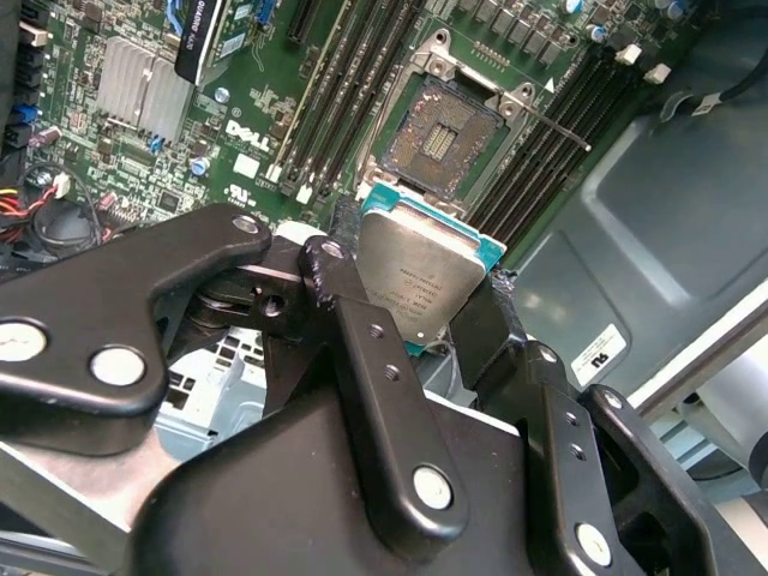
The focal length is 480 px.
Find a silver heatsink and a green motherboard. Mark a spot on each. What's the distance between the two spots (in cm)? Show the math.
Silver heatsink: at (142, 93), depth ≈ 25.6 cm
Green motherboard: at (481, 105), depth ≈ 26.5 cm
Offset across the image ≈ 18.6 cm
Depth offset = 26.5 − 25.6 = 0.9 cm
Distance = √(offset across the image² + depth offset²) = √(18.6² + 0.9²) = 18.6 cm
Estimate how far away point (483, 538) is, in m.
0.069
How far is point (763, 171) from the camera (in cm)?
18.7
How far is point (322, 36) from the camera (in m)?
0.248
